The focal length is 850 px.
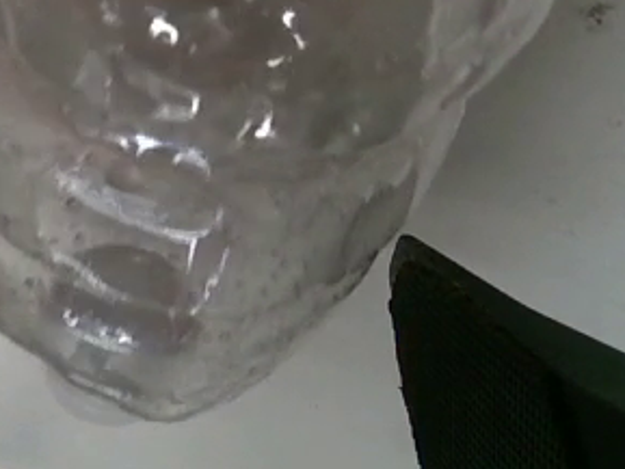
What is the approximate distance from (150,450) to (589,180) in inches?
8.77

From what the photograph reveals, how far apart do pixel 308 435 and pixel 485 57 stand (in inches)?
7.24

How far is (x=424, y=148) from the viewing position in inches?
6.37

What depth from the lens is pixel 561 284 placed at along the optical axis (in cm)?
19.8

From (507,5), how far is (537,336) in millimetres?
55

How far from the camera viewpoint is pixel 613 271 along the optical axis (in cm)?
19.2

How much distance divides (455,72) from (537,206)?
0.147 feet

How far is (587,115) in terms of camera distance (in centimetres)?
15.4

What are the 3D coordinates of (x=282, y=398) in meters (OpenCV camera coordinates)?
(-0.010, 0.051, 0.273)

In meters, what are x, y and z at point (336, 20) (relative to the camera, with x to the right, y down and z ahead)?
(0.004, -0.033, 0.129)

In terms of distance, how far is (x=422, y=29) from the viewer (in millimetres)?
133

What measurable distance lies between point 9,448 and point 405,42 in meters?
0.298

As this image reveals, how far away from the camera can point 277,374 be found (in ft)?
0.848

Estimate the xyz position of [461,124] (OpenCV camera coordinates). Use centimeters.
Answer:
(2.7, -2.0, 15.9)

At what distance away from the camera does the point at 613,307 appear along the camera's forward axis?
204mm

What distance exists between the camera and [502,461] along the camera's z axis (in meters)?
0.100

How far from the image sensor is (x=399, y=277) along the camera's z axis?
143 millimetres
